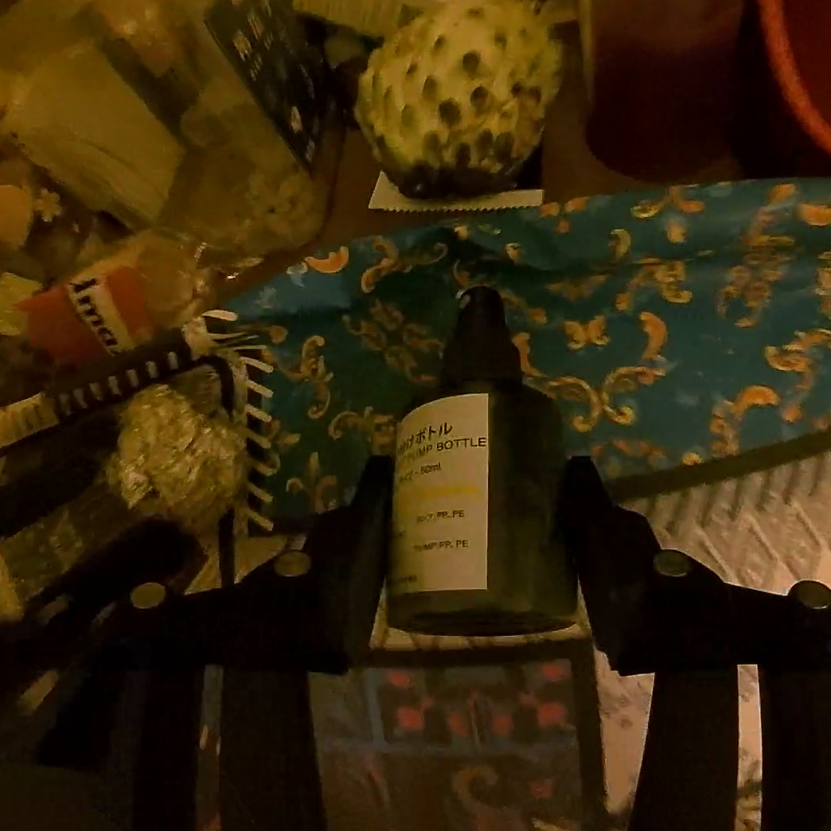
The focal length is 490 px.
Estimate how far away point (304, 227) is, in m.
0.178
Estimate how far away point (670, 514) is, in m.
0.128
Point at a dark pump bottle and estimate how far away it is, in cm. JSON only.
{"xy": [477, 548], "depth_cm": 8.5}
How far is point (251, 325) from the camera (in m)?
0.149
